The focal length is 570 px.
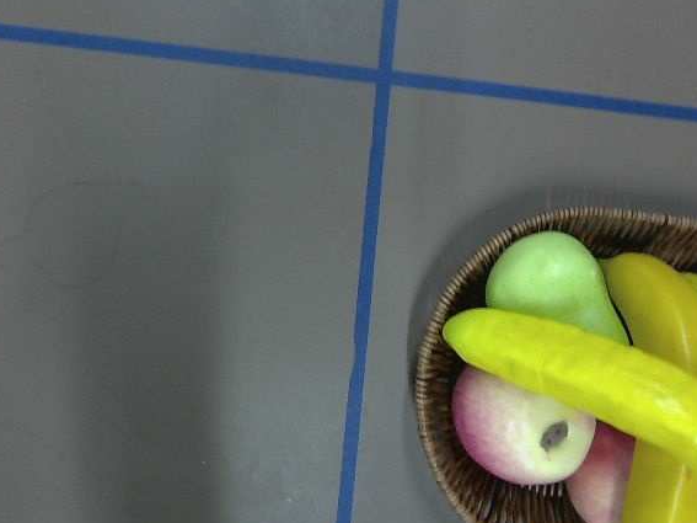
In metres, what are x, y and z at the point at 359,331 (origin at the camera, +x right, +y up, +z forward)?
(0.008, -0.049, 0.395)

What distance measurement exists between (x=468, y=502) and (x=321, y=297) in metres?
0.163

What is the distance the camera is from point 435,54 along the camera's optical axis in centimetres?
39.9

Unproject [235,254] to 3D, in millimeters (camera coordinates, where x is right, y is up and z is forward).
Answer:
(-77, 5, 386)

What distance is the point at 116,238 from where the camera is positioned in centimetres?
37.8

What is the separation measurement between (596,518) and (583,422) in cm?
6.4

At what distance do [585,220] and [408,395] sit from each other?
166 mm

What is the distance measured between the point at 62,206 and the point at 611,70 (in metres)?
0.395

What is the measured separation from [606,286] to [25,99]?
396 mm

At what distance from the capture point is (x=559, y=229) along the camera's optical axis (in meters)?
0.376

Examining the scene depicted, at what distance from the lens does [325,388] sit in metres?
0.393

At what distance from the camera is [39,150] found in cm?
37.3

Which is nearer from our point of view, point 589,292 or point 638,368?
point 638,368

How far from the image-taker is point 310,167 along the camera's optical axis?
39.1cm

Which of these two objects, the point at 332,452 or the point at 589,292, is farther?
the point at 332,452

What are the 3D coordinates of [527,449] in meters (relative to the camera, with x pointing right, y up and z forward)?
(0.102, -0.107, 0.324)

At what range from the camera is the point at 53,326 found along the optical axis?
37.5cm

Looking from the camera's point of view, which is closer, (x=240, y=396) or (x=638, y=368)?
(x=638, y=368)

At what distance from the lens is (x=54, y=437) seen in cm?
37.5

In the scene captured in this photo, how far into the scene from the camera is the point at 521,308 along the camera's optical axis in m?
0.335

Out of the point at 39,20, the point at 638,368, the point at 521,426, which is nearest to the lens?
the point at 638,368

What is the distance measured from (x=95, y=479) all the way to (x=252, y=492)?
10.6 cm

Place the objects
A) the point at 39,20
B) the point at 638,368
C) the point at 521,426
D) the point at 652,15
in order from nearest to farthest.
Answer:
the point at 638,368 < the point at 521,426 < the point at 39,20 < the point at 652,15
